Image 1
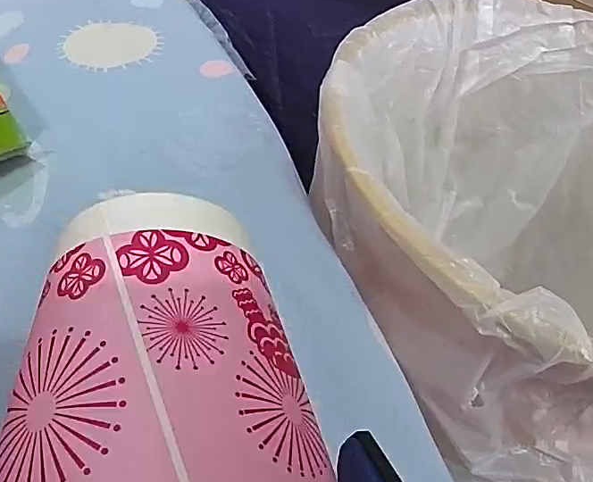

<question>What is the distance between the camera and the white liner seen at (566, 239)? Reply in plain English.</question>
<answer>The camera is 0.356m from the white liner seen at (566, 239).</answer>
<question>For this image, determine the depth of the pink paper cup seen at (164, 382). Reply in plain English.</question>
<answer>0.090m or so.</answer>
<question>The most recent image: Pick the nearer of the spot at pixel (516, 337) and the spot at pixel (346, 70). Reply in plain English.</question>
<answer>That would be the spot at pixel (516, 337).</answer>
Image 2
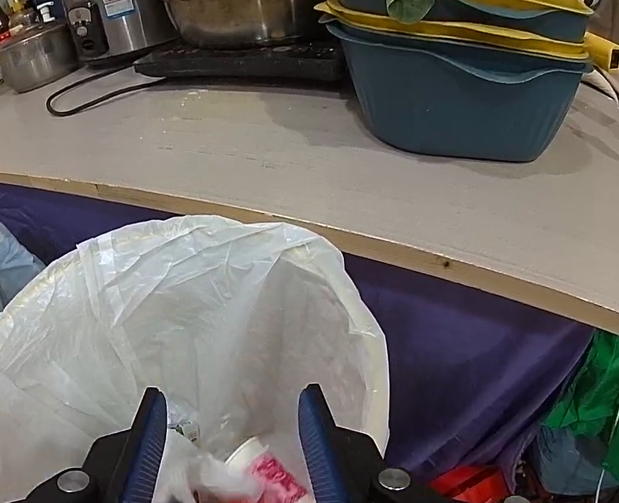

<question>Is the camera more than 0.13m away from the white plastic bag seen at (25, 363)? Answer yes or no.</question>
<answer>Yes.</answer>
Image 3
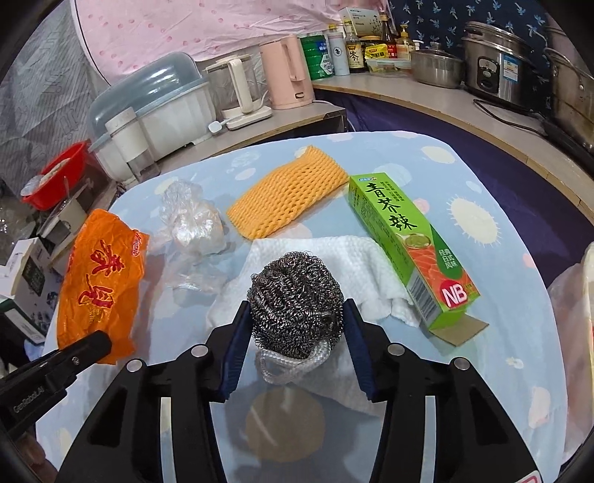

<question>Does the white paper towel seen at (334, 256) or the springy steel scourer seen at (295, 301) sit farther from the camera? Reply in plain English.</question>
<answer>The white paper towel, by depth.</answer>
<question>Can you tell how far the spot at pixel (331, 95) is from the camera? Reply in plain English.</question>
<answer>0.608m from the camera.</answer>
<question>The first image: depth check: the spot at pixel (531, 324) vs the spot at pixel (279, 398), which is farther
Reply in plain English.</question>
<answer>The spot at pixel (531, 324) is deeper.</answer>
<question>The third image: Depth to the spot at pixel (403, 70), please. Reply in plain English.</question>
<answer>Depth: 0.560m.</answer>
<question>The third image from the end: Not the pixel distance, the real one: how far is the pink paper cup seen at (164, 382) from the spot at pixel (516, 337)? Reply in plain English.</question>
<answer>They're about 0.112m apart.</answer>
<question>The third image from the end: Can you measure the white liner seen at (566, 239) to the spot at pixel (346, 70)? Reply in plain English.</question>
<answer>They're about 0.210m apart.</answer>
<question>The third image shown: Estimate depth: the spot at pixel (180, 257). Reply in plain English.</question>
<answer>It's about 0.222m away.</answer>
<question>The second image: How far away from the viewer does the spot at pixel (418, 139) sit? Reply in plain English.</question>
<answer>I'd estimate 0.314m.</answer>
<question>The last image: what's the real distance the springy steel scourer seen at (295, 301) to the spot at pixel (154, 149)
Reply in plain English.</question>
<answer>Around 0.637m.</answer>
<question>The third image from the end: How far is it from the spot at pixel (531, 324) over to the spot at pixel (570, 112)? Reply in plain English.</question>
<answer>Best guess: 0.222m.</answer>
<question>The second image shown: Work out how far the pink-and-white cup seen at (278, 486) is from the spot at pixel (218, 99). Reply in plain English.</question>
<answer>Approximately 0.395m.</answer>
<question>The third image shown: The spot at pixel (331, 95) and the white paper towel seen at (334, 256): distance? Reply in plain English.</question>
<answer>It's about 0.663m.</answer>
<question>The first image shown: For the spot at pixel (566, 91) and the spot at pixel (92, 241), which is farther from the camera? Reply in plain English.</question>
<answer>That would be the spot at pixel (566, 91).</answer>
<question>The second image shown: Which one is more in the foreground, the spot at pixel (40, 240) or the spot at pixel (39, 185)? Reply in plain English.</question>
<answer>The spot at pixel (39, 185) is nearer the lens.</answer>
